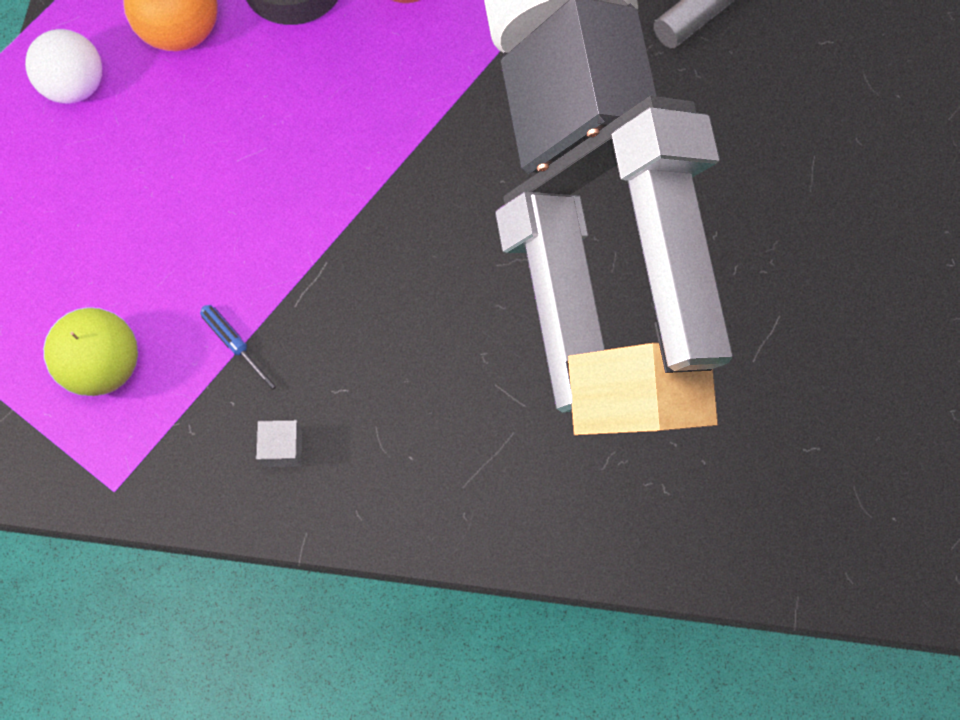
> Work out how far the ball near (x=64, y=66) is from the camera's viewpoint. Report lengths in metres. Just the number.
0.846
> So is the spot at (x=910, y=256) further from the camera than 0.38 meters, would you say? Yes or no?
yes
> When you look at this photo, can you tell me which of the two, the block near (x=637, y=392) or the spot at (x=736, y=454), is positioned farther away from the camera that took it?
spot at (x=736, y=454)
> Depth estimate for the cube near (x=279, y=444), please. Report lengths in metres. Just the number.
0.775
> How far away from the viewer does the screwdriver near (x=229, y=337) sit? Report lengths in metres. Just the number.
0.816
